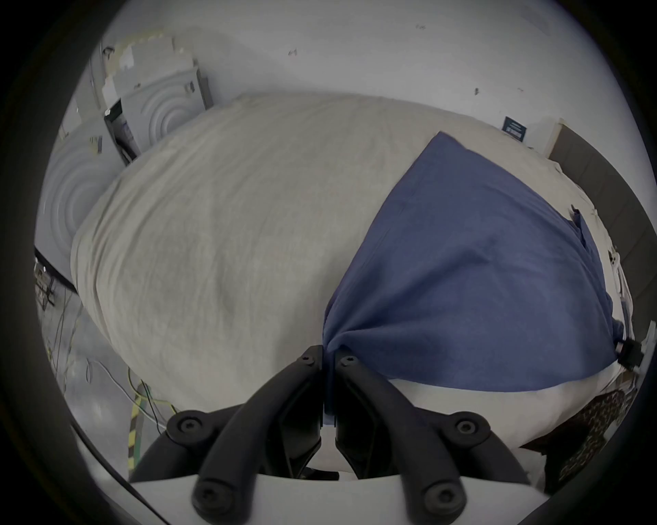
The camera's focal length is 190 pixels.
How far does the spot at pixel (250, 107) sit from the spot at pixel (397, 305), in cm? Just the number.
80.8

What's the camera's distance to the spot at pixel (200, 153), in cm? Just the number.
30.6

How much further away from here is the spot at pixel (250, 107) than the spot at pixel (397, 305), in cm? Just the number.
39.8

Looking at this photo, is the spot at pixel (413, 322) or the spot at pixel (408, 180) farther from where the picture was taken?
spot at pixel (408, 180)

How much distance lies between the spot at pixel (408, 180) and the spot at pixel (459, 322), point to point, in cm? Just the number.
18.0

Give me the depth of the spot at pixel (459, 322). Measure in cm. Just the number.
12.7

